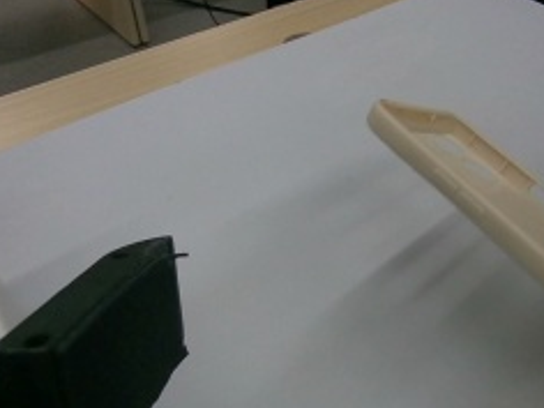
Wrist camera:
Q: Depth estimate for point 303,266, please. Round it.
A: 12 inches
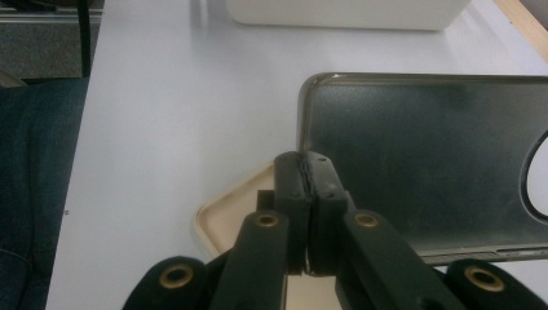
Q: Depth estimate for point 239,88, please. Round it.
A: 10 inches
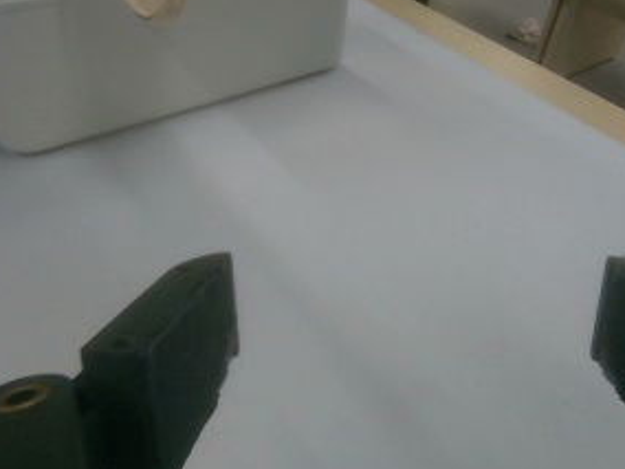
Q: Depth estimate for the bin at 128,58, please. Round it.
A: 13 inches
